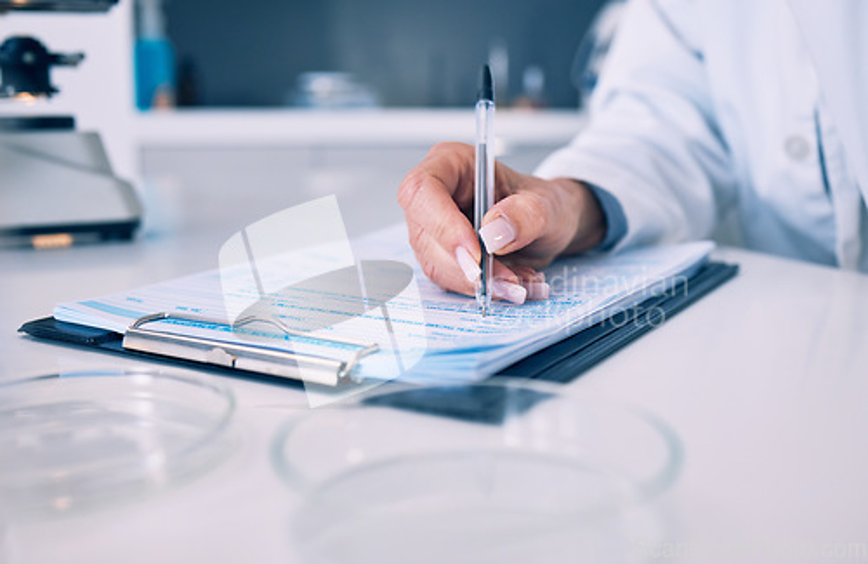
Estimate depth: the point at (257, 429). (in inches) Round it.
21

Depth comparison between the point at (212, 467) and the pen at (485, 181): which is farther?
pen at (485, 181)

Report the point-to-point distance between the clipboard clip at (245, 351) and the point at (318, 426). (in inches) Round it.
4

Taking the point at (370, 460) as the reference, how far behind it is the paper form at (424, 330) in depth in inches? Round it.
5

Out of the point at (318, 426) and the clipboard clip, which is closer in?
point at (318, 426)

